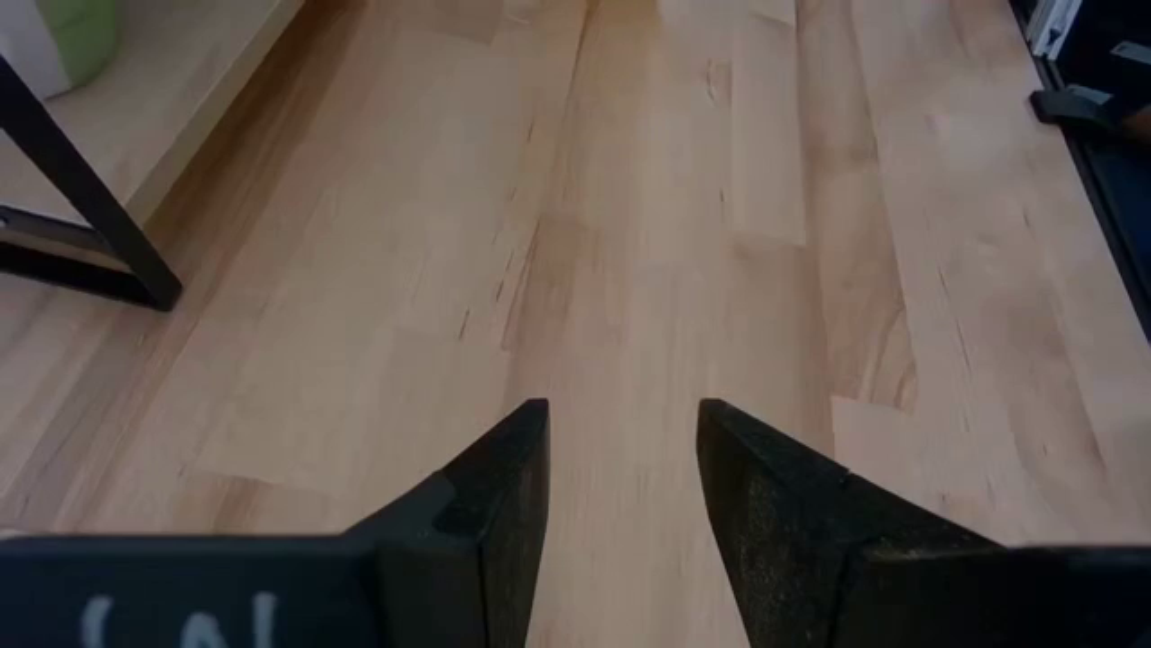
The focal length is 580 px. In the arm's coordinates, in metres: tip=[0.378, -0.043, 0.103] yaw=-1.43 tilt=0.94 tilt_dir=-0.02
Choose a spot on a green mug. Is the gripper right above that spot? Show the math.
Green mug: pixel (58, 33)
Spot straight below the gripper: (542, 555)
Offset right in the image ~ -0.166 m
Offset up in the image ~ 0.127 m
Image right, in the arm's axes = (cos(yaw), sin(yaw)) = (cos(-1.43), sin(-1.43)) = (0.140, -0.990)
Image up, in the arm's axes = (-sin(yaw), cos(yaw)) = (0.990, 0.140)
Move = offset right * image right + offset up * image up = -0.166 * (0.140, -0.990) + 0.127 * (0.990, 0.140) = (0.102, 0.182) m
Goal = tip + move = (0.378, -0.043) + (0.102, 0.182) = (0.480, 0.139) m
Distance to move = sqrt(0.102**2 + 0.182**2) = 0.209 m
Lined up (within 0.02 m)? 0.209 >= 0.02, so no
